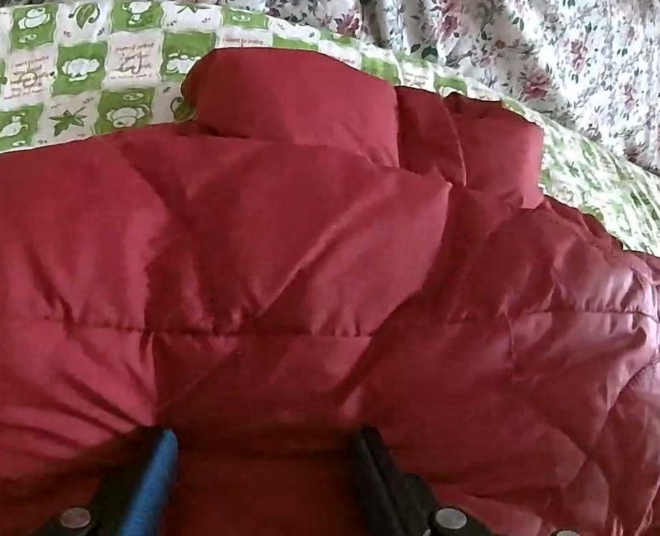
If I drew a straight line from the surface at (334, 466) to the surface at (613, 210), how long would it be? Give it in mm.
466 millimeters
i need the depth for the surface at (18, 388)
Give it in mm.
78 millimeters
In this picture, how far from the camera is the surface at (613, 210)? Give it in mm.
406 millimeters
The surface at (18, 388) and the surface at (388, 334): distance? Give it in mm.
103 millimeters
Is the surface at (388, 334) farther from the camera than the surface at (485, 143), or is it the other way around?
the surface at (485, 143)
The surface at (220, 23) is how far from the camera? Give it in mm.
266 millimeters
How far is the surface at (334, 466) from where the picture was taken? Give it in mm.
105 millimeters
